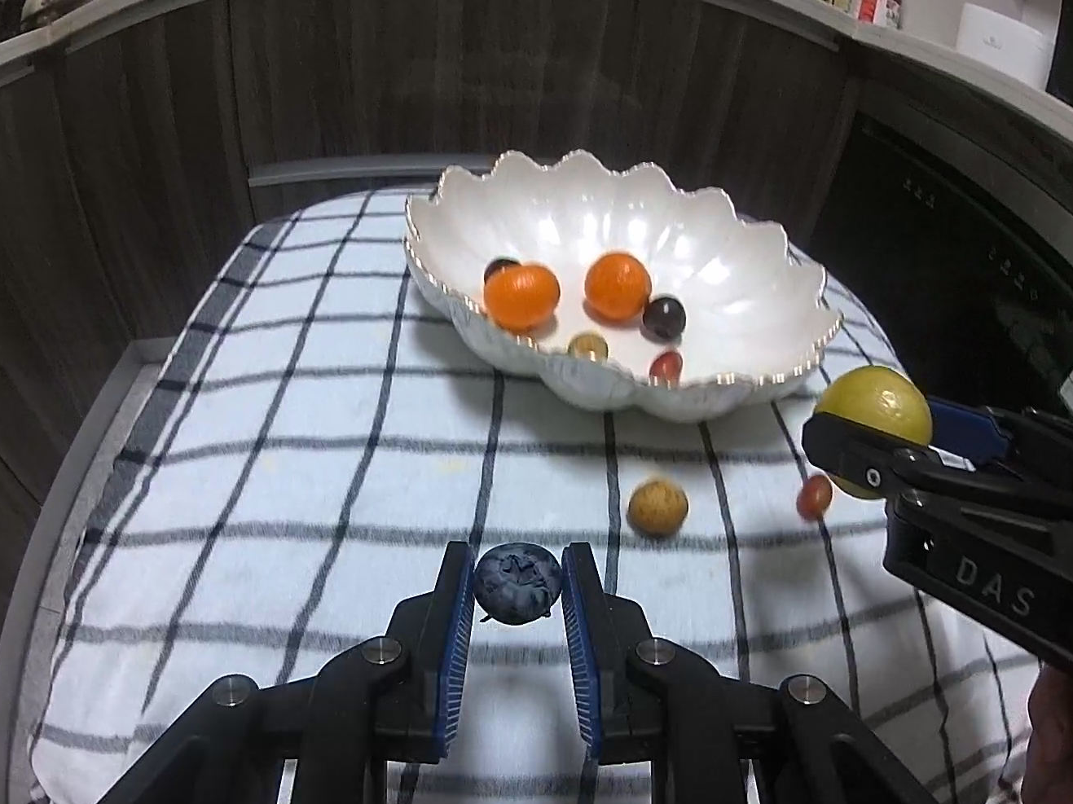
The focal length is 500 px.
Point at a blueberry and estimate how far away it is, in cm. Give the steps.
Position in the image: (516, 576)
Endpoints: (517, 542), (517, 624)
Size in the image = 624 − 542 = 82 px
Physical size ≈ 1.9 cm
Depth = focal length × physical size ÷ size in the image = 500 × 1.9 ÷ 82 = 11.6 cm
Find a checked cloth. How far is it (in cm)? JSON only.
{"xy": [321, 432], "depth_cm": 24.7}
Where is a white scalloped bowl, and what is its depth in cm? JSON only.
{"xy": [760, 322], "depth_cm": 32.2}
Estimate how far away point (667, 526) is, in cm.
21.5
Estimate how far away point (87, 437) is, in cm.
71.8
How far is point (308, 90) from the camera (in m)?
0.569
